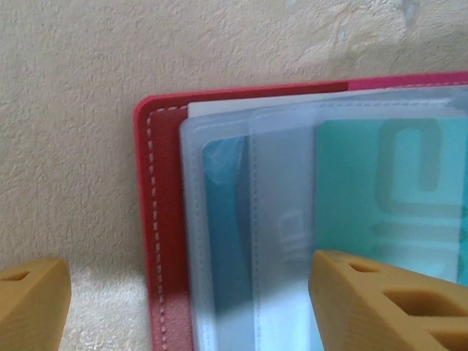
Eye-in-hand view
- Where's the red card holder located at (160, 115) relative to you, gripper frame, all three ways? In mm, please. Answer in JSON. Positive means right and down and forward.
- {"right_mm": -6, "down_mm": -38, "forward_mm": 13}
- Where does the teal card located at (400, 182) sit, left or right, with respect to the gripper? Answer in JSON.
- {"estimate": "right"}
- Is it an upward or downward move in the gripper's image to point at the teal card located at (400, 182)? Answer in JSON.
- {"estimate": "up"}
